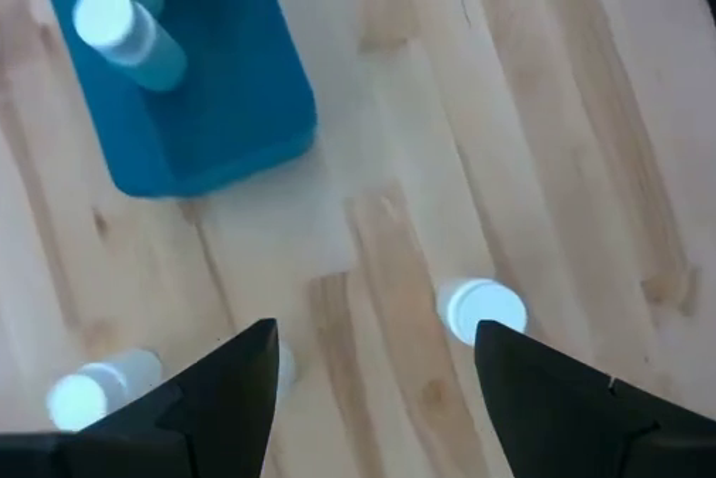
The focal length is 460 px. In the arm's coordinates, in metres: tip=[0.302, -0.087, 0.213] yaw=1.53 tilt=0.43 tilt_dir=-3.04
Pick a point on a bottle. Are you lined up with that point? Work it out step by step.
Bottle: pixel (477, 299)
Going straight down, the gripper lands at: (372, 310)
Error right in the image ~ 0.064 m
Error up in the image ~ 0.009 m
Image right, in the arm's axes = (cos(yaw), sin(yaw)) = (cos(1.53), sin(1.53)) = (0.041, 0.999)
Image up, in the arm's axes = (-sin(yaw), cos(yaw)) = (-0.999, 0.041)
Move = error right * image right + error up * image up = 0.064 * (0.041, 0.999) + 0.009 * (-0.999, 0.041) = (-0.006, 0.064) m
Target = tip + move = (0.302, -0.087) + (-0.006, 0.064) = (0.296, -0.023) m
Length of the move = sqrt((-0.006)**2 + 0.064**2) = 0.064 m
Lined up (within 0.02 m)? 0.064 >= 0.02, so no
